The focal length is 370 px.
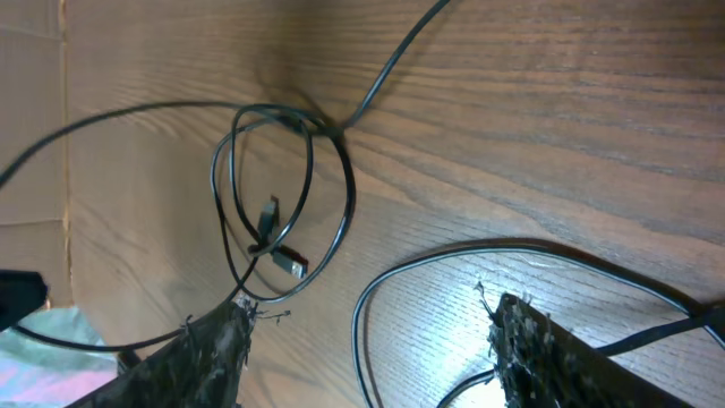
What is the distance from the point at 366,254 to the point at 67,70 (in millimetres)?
813

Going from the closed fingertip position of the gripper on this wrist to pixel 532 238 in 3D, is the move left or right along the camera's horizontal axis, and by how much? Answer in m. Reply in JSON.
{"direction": "right", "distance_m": 0.097}

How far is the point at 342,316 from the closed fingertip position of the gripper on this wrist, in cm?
21.4

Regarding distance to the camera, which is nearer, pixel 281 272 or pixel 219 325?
pixel 219 325

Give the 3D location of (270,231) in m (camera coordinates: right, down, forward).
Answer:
(-0.085, 0.028, 0.351)

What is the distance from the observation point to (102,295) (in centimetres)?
70.8

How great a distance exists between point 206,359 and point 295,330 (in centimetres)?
27.8

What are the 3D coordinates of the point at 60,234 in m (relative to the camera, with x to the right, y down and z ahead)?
(-0.674, 0.071, 0.821)

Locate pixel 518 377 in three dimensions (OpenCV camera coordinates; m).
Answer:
(0.040, 0.044, 0.092)

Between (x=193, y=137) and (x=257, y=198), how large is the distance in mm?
140

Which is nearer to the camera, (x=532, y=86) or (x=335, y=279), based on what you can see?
(x=532, y=86)

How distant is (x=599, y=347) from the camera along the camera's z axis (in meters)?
0.187

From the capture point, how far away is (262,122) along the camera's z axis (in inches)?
13.66

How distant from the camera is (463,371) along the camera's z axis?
236 millimetres

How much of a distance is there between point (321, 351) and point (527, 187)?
221 millimetres

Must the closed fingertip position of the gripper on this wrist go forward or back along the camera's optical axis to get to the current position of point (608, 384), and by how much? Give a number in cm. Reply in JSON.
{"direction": "back", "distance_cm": 3.3}

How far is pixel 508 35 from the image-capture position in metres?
0.203

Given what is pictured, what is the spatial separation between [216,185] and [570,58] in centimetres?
35.0

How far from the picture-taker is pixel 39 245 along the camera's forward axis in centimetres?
79.9

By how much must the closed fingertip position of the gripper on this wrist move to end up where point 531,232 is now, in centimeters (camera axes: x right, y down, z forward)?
(9.6, -1.8, 10.9)

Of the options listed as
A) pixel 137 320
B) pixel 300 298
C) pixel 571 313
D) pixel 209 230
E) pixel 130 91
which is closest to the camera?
pixel 571 313

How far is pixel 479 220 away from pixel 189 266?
1.260 ft

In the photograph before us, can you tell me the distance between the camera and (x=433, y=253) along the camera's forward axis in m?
0.243

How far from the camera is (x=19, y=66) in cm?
70.5

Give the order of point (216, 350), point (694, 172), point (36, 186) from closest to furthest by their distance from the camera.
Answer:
point (216, 350), point (694, 172), point (36, 186)

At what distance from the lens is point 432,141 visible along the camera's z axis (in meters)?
0.238
